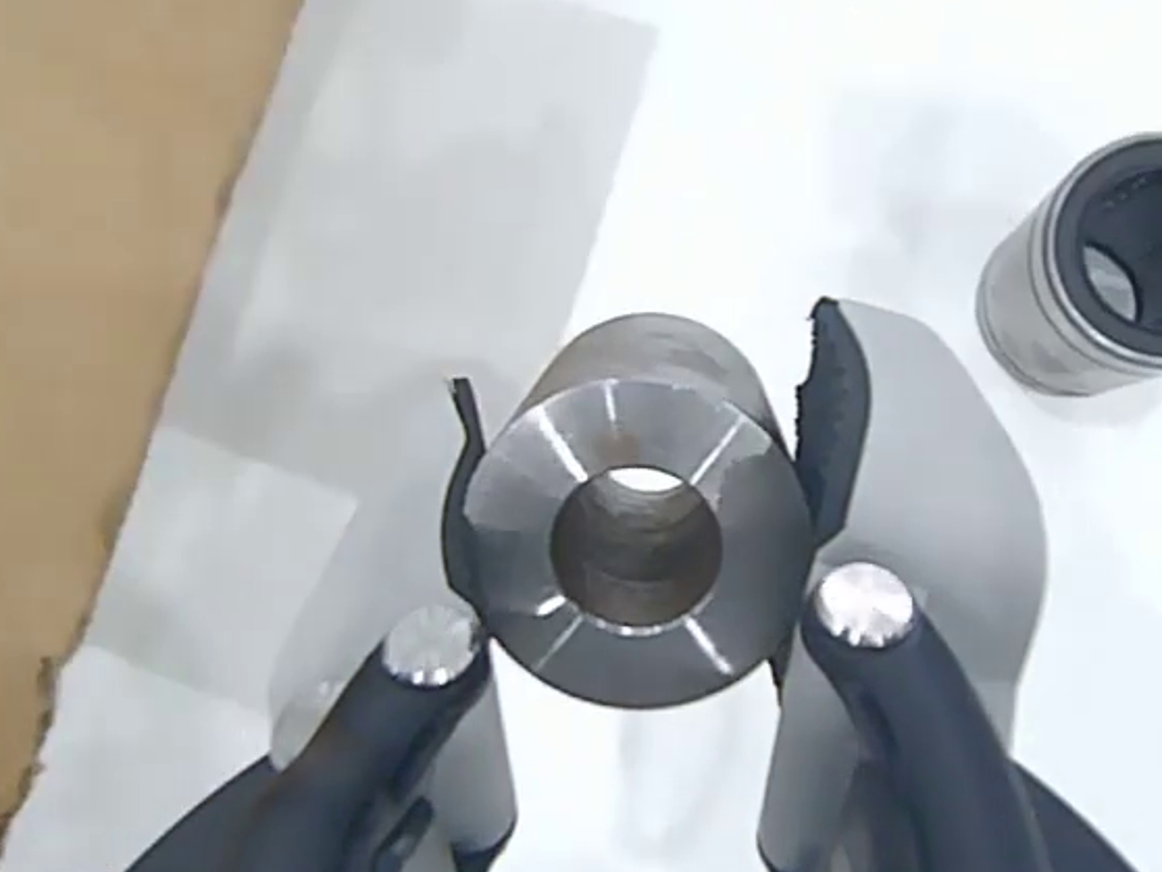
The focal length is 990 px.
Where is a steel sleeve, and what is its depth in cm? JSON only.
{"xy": [644, 546], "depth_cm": 10.2}
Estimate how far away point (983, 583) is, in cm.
8.7
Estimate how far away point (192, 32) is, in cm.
14.5
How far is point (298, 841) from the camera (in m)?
0.07
